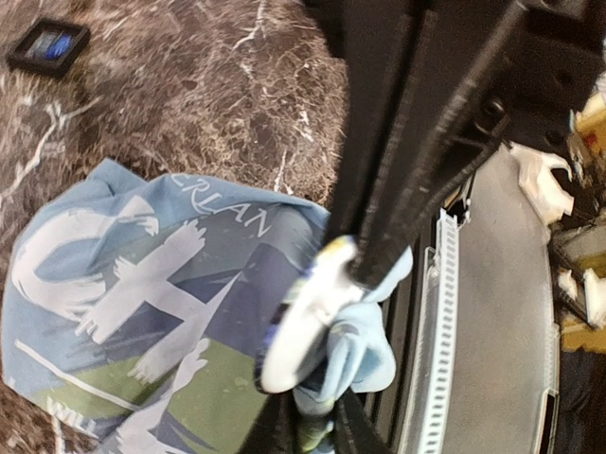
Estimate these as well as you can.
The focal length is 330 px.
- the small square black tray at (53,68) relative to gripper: left 23 centimeters, then up 13 centimeters, then forward 20 centimeters
